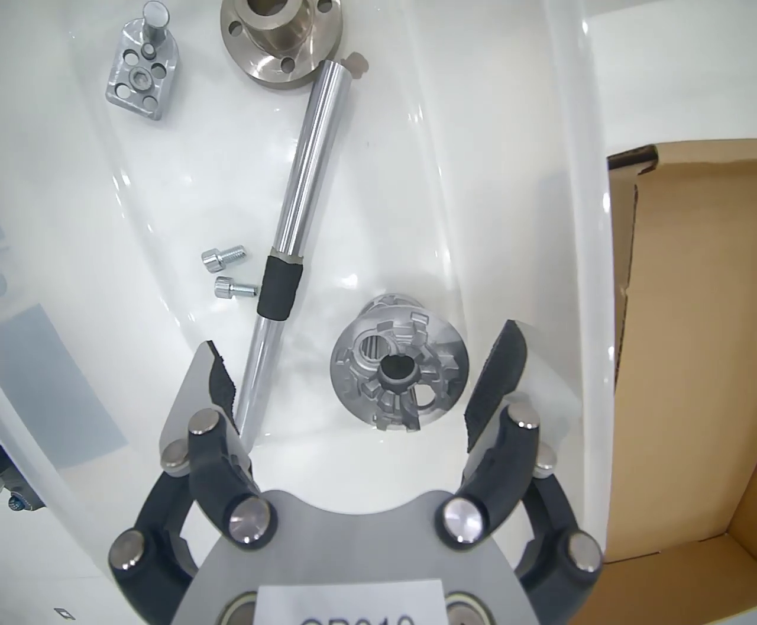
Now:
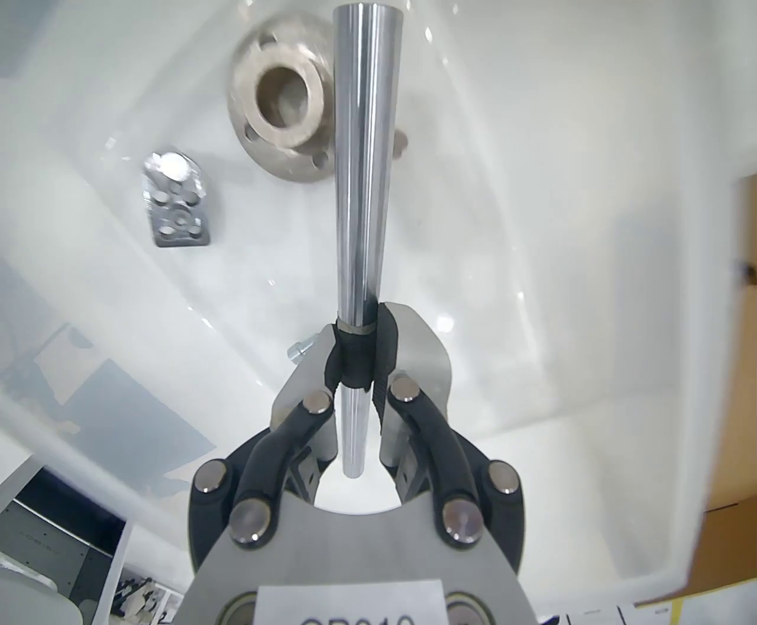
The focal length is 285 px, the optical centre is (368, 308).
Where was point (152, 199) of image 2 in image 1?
[122, 50]
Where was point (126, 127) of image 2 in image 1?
[123, 0]
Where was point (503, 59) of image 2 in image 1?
[454, 17]
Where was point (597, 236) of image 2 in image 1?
[523, 189]
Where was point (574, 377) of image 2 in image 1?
hidden
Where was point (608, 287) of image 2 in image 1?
[532, 245]
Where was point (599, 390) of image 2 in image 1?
hidden
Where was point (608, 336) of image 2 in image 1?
[532, 302]
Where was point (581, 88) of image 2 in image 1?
[514, 54]
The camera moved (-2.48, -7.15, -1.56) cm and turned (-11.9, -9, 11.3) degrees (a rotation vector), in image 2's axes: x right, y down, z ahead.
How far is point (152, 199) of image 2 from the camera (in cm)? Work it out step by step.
In image 1: (122, 50)
Lens distortion: too large to triangulate
Depth ≈ 12.9 cm
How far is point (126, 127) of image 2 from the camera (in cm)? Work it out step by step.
In image 1: (123, 0)
Lens distortion: too large to triangulate
Depth ≈ 12.5 cm
